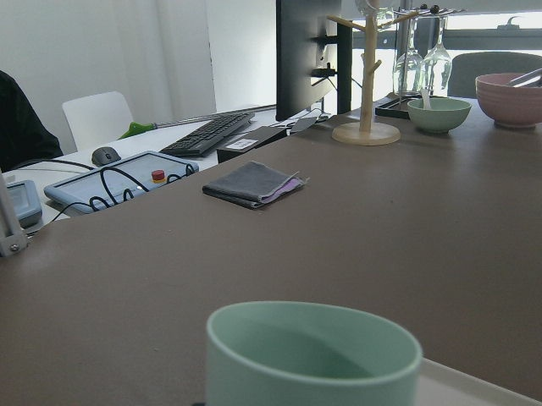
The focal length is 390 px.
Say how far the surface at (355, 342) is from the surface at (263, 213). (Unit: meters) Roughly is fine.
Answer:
0.40 m
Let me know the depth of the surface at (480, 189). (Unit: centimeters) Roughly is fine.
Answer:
60 cm
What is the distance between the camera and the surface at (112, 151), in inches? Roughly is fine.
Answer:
44 in
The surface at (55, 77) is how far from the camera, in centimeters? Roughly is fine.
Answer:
225 cm
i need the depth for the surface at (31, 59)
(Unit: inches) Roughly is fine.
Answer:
84 in
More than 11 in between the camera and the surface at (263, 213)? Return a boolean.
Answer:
True
